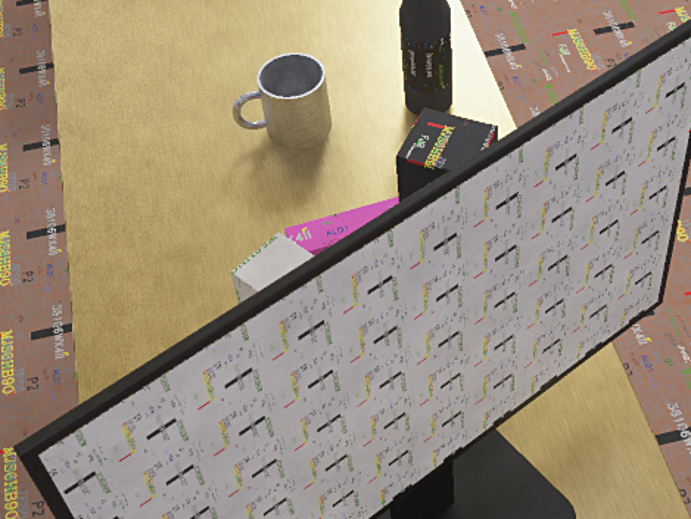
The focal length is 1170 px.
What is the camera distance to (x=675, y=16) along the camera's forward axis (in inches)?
97.27

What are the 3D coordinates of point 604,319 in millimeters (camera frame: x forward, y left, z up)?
(1015, -227, -52)

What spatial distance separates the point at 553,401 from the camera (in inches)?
45.14

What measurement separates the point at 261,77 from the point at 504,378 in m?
0.57

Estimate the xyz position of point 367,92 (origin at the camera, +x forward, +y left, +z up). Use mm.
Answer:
(1458, -28, 209)

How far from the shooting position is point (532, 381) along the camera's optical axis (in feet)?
3.27

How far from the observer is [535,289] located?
2.941ft

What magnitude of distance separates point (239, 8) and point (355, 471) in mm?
873

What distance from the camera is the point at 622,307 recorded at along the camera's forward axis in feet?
3.36

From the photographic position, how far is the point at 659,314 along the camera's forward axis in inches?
77.94

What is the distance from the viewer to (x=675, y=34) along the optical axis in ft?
2.63

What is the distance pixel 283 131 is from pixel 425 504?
528 millimetres

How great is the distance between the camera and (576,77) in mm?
2377

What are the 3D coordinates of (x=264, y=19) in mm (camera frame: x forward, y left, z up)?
(1567, 108, 321)

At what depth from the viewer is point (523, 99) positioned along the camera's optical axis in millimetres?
2348
